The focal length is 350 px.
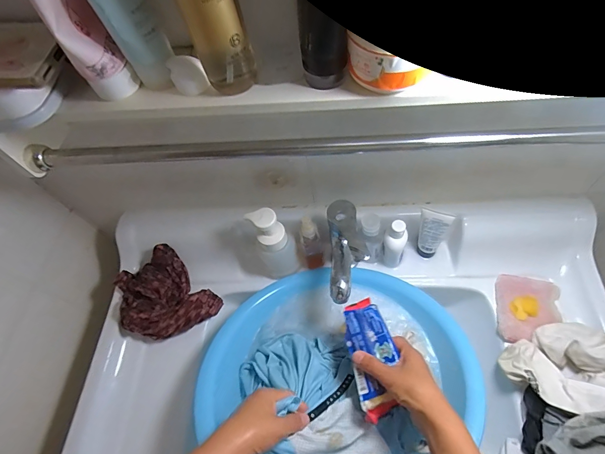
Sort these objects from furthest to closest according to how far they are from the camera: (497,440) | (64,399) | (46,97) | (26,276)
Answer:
(64,399) > (26,276) > (497,440) > (46,97)

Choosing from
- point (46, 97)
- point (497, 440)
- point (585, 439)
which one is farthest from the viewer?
point (497, 440)

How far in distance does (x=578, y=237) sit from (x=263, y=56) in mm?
569

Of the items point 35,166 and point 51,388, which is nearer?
point 35,166

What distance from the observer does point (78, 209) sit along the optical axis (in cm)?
69.0

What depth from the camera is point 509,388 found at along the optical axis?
0.514m

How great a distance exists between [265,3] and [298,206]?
380 mm

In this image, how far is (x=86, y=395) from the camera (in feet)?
1.865

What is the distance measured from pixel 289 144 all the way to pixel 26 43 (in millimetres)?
234

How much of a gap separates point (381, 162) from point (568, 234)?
1.107 ft

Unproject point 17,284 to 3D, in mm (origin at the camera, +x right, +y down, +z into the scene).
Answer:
(-430, 88, 571)

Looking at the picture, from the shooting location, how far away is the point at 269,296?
1.975ft

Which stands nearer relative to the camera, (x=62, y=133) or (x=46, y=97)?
(x=46, y=97)

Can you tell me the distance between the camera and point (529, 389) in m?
0.480

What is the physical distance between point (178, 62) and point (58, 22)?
8.3cm

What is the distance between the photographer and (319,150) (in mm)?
381

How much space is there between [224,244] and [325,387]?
0.297 m

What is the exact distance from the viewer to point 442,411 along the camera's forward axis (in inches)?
14.22

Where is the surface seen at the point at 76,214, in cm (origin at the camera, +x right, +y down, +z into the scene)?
(-41.6, -2.4, 69.0)

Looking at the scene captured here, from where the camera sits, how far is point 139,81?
13.32 inches

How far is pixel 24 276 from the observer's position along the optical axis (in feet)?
1.910

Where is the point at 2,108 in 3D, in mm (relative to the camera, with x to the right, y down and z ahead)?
(-250, -99, 316)
